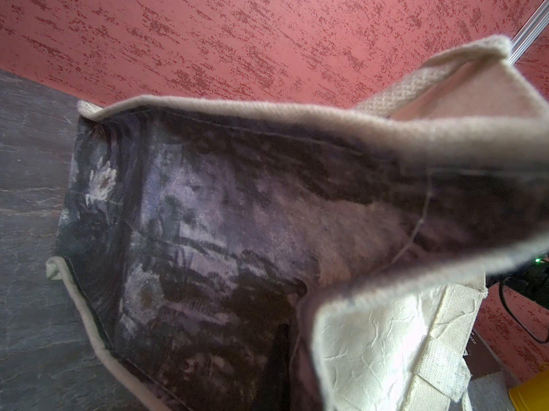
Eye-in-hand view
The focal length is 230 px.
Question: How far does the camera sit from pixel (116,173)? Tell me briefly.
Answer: 17.5 centimetres, roughly.

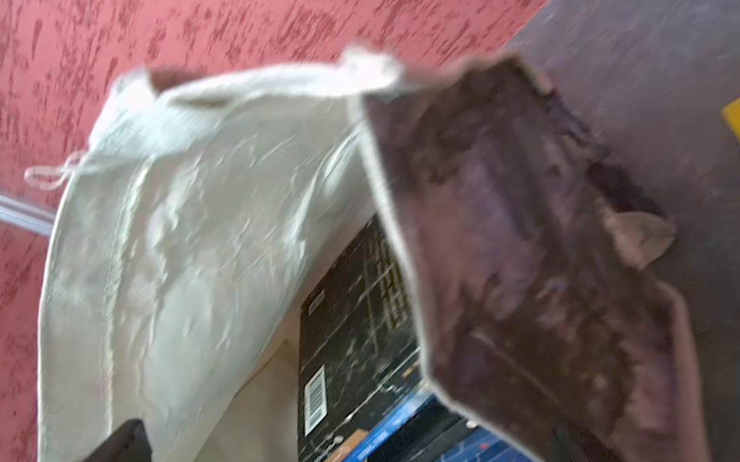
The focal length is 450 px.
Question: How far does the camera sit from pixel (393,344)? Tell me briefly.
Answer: 29.3 centimetres, roughly.

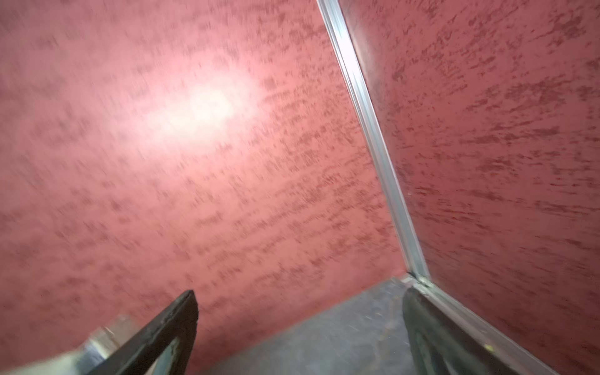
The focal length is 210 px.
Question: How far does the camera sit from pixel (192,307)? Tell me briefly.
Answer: 9.2 centimetres, roughly.

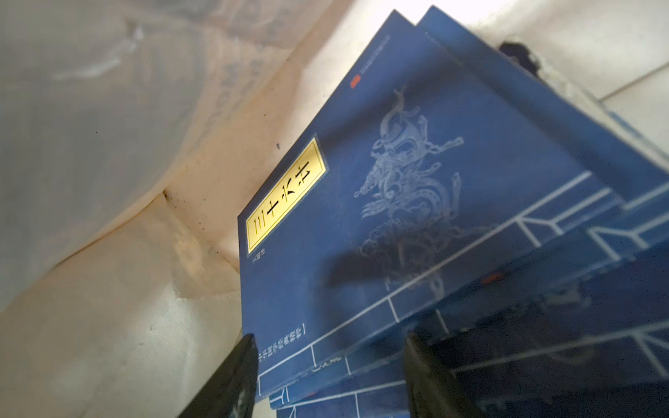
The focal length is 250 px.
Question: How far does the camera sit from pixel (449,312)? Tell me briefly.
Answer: 8.3 centimetres, roughly.

